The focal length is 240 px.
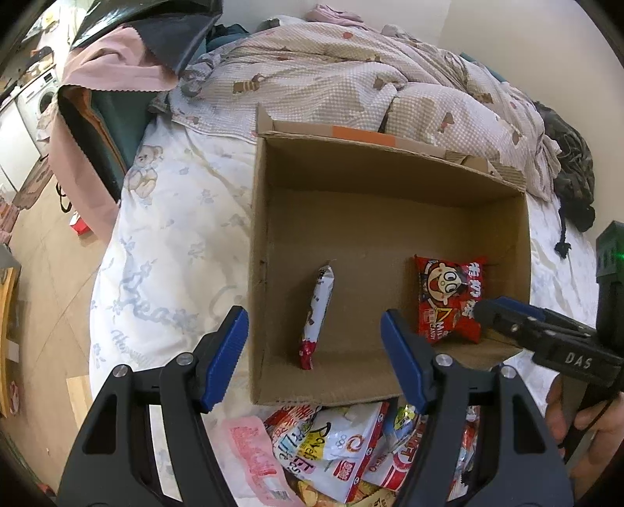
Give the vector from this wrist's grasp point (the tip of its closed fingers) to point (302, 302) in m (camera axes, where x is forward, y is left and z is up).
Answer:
(0.107, 0.011, -0.018)

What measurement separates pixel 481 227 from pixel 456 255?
54 millimetres

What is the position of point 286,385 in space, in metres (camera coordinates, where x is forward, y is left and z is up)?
(0.161, 0.020, -0.102)

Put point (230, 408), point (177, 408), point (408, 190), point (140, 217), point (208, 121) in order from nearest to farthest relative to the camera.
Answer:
point (177, 408)
point (230, 408)
point (408, 190)
point (140, 217)
point (208, 121)

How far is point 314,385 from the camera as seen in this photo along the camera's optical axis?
163 mm

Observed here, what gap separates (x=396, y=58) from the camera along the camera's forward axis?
39.3cm

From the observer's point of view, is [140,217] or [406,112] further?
[406,112]

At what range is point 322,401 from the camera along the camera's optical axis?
141mm

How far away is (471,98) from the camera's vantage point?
1.125ft

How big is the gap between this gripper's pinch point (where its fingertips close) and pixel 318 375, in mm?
89

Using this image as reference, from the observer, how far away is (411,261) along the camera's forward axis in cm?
26.1

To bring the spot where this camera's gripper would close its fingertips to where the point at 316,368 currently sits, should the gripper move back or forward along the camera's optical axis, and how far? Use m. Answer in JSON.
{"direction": "forward", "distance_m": 0.068}

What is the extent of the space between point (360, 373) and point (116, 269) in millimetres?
319

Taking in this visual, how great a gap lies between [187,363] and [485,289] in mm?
322

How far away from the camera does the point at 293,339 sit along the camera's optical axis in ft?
0.753

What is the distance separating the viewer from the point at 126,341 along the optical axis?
19.8cm

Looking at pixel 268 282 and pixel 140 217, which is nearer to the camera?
pixel 268 282

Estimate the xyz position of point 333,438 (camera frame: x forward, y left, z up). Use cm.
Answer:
(14.4, -1.5, -14.7)

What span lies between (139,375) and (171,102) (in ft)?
1.827

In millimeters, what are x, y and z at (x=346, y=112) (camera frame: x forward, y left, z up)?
(393, -60, 256)

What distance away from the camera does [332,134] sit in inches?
12.30

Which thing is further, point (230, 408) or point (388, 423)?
point (230, 408)

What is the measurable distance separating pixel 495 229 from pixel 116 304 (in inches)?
18.96

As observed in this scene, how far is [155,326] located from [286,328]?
14.9cm

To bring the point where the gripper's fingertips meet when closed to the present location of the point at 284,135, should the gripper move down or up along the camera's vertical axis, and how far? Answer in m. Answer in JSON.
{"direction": "up", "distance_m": 0.111}

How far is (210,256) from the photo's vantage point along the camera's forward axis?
27.1cm

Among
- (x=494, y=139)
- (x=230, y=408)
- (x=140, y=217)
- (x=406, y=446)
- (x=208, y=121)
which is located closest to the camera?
(x=406, y=446)
